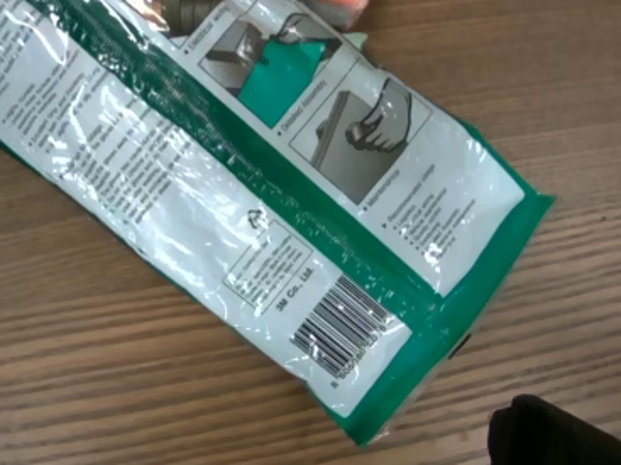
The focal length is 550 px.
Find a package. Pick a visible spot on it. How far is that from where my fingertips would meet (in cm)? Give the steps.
Where the fingertips would meet: pixel (238, 424), depth ≈ 9.5 cm
Package: pixel (327, 208), depth ≈ 22.5 cm
Ahead = object depth - fingertip depth = 22.5 - 9.5 = 13.0 cm
Right of the fingertips ≈ 3.5 cm
Down from the fingertips ≈ -4.2 cm
Distance = √(ahead² + right² + down²) = √(13.0² + 3.5² + (-4.2)²) = 14.1 cm
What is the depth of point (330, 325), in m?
0.231
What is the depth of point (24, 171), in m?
0.249
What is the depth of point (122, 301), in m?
0.252
